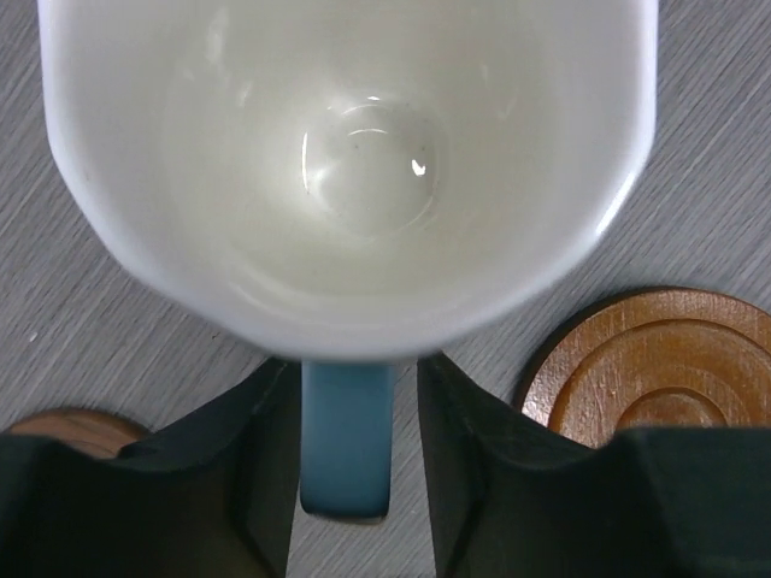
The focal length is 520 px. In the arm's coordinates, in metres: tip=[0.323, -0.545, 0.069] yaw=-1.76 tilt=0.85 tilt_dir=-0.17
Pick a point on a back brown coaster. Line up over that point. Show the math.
Back brown coaster: at (672, 358)
Spot straight below the gripper: (360, 354)
Error right in the picture ≈ 0.107 m
Error up in the picture ≈ -0.006 m
Picture right, in the arm's axes = (cos(yaw), sin(yaw)) = (cos(-1.76), sin(-1.76)) = (-0.188, -0.982)
Picture up, in the arm's axes = (-sin(yaw), cos(yaw)) = (0.982, -0.188)
Move = error right · picture right + error up · picture up = 0.107 · (-0.188, -0.982) + (-0.006) · (0.982, -0.188) = (-0.026, -0.104) m
New position = tip + move = (0.323, -0.545) + (-0.026, -0.104) = (0.297, -0.649) m
Length of the move = √((-0.026)² + (-0.104)²) = 0.107 m
Lined up to begin with (within 0.02 m)? 0.107 ≥ 0.02, so no
